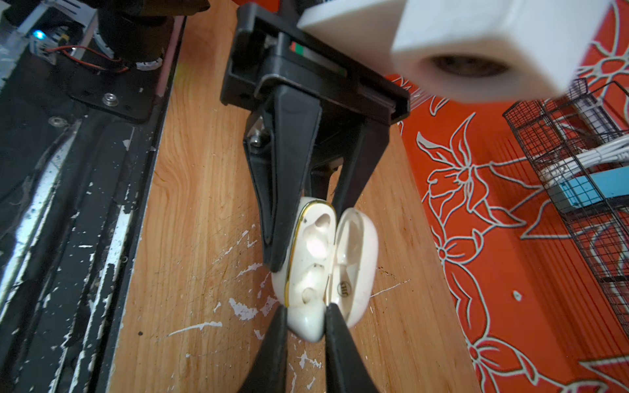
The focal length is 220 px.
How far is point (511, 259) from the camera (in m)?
0.552
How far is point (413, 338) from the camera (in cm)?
43.8
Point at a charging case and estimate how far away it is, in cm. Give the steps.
Pixel: (326, 273)
Edge pixels: (286, 257), (371, 290)
Size in the image = sqrt((371 - 286)^2 + (290 - 257)^2) = 91 px
Real size ≈ 3.9 cm
Depth = focal length * real size / size in the image = 220 * 3.9 / 91 = 9.4 cm
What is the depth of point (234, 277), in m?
0.268
